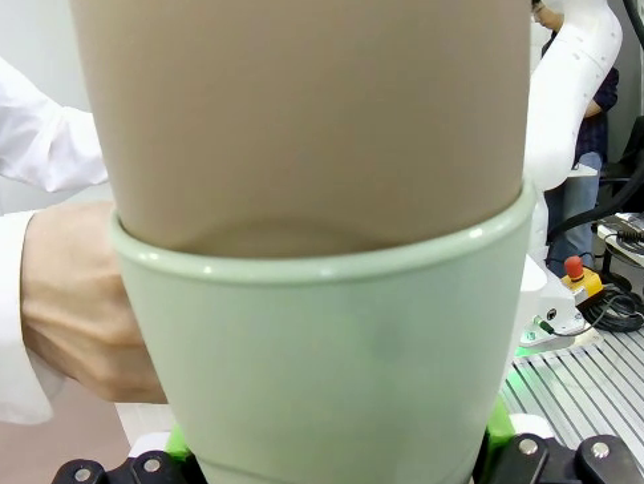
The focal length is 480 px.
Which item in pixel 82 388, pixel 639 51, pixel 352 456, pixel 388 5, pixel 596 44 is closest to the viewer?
pixel 388 5

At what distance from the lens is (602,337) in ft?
2.637

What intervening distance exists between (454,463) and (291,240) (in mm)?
61

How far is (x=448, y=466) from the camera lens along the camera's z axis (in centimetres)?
8.8

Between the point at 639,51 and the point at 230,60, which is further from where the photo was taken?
the point at 639,51

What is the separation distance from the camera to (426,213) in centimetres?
6.5

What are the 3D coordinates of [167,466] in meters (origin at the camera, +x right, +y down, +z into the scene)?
(-0.033, 0.049, 0.094)

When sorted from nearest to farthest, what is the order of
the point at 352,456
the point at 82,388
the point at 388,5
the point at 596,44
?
the point at 388,5 < the point at 352,456 < the point at 82,388 < the point at 596,44

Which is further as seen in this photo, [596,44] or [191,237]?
[596,44]

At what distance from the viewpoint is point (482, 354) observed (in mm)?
80

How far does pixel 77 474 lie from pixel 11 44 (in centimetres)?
232.9

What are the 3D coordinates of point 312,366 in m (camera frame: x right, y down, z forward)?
(-0.001, 0.018, 0.068)

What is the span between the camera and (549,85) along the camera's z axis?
2.185 ft

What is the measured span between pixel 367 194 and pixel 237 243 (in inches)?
0.74

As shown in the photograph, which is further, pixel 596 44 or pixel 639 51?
pixel 639 51

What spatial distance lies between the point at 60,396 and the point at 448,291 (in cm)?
60.3

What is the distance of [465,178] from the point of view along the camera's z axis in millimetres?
67

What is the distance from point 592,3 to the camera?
2.032ft

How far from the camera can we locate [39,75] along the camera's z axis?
198.1cm

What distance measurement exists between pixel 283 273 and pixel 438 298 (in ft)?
0.075

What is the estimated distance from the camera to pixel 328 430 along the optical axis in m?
0.074

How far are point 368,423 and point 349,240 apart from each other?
0.032m

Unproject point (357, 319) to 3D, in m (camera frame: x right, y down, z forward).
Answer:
(0.005, 0.011, 0.066)
